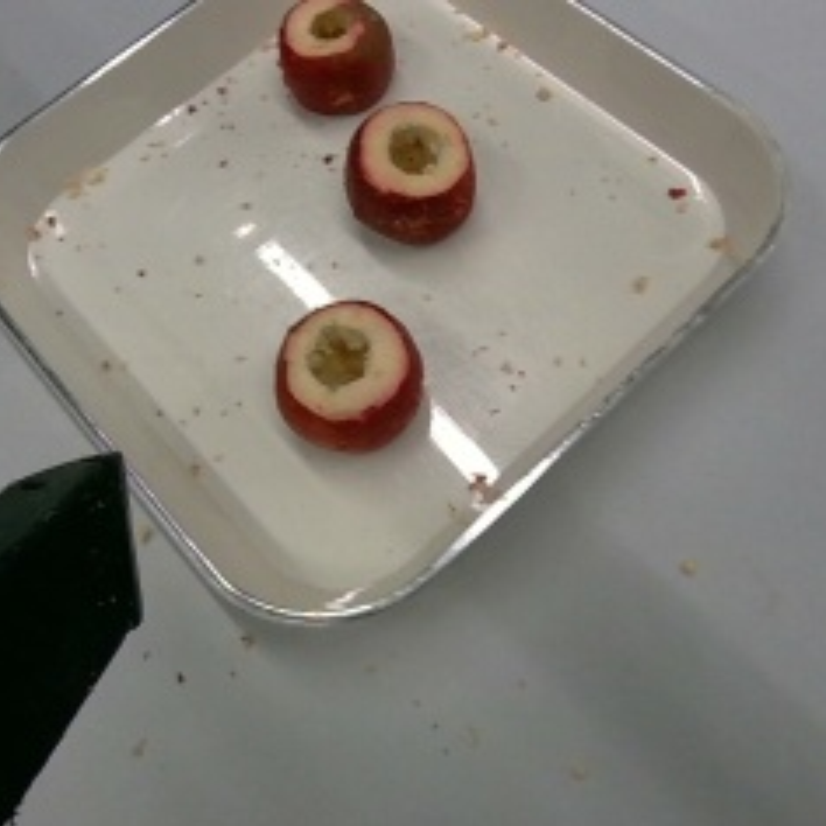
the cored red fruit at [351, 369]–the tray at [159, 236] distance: 7.2 cm.
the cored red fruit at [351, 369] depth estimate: 15.4 cm.
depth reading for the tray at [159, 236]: 18.9 cm.
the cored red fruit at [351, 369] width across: 2.8 cm.
